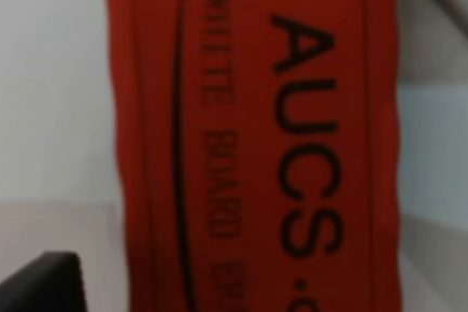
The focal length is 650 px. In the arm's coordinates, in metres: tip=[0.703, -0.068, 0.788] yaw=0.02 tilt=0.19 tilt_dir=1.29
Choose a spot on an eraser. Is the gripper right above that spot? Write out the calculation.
Eraser: at (257, 131)
Where the gripper would land: (317, 235)
Offset right in the picture ~ -0.013 m
Offset up in the picture ~ 0.022 m
Picture right, in the arm's axes = (cos(yaw), sin(yaw)) = (cos(0.02), sin(0.02)) = (1.000, 0.020)
Picture up, in the arm's axes = (-sin(yaw), cos(yaw)) = (-0.020, 1.000)
Move = offset right * picture right + offset up * picture up = -0.013 * (1.000, 0.020) + 0.022 * (-0.020, 1.000) = (-0.013, 0.022) m
Goal = tip + move = (0.703, -0.068) + (-0.013, 0.022) = (0.690, -0.046) m
Length of the move = sqrt((-0.013)**2 + 0.022**2) = 0.026 m
Lined up (within 0.02 m)? 0.026 >= 0.02, so no
